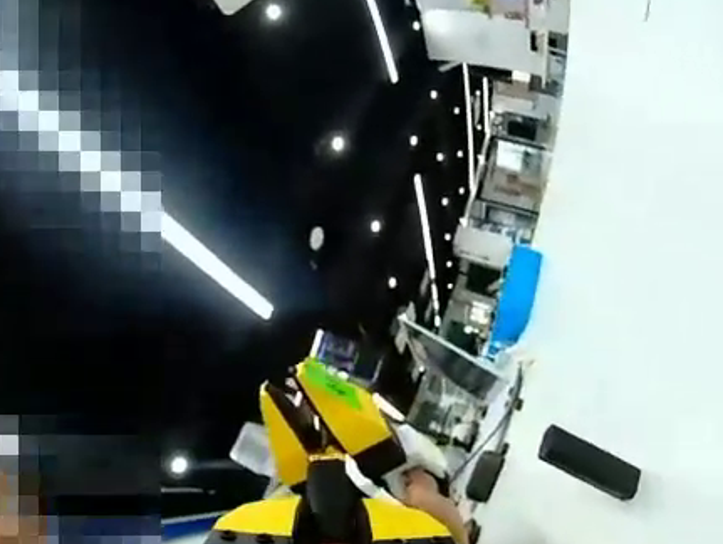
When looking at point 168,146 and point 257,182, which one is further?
point 257,182

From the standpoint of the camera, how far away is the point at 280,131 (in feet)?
9.939

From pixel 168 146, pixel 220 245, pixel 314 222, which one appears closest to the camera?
pixel 168 146

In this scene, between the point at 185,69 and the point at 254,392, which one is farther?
the point at 254,392

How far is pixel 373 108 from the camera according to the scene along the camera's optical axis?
13.565 ft

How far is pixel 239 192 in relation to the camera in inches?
110.80

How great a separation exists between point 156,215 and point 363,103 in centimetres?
296.1

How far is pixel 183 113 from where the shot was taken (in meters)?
2.146

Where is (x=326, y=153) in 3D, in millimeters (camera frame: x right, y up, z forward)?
(-358, 1278, 3641)

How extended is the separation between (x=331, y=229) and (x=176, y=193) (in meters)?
1.974

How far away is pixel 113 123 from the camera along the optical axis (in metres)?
1.711

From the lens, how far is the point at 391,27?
13.139 feet

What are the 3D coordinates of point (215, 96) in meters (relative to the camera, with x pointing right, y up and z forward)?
(-1.075, 1.398, 2.330)

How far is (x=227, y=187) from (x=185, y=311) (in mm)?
1065

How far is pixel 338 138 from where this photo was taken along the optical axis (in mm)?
3724

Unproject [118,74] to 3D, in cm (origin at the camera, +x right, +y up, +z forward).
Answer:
(-148.3, 135.1, 160.8)

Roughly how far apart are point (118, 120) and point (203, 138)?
0.728m

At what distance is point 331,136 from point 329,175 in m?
0.433

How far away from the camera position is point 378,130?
171.16 inches

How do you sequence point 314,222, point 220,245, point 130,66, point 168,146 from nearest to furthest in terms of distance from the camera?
1. point 130,66
2. point 168,146
3. point 220,245
4. point 314,222

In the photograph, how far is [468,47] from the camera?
14.295 feet

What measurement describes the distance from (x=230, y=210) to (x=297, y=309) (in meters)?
1.444

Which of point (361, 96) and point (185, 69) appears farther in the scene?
point (361, 96)
